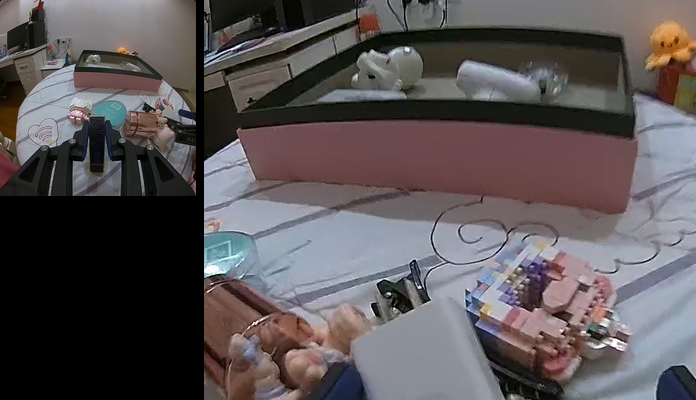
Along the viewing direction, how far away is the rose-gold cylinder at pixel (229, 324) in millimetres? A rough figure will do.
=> 111
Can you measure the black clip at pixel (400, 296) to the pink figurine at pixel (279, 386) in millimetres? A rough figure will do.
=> 67
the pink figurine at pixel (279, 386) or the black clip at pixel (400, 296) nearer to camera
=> pink figurine
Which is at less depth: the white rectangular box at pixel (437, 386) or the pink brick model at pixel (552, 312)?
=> white rectangular box
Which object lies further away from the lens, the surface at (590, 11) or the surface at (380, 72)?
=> surface at (590, 11)
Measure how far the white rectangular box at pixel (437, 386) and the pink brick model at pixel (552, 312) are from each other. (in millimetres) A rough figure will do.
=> 48
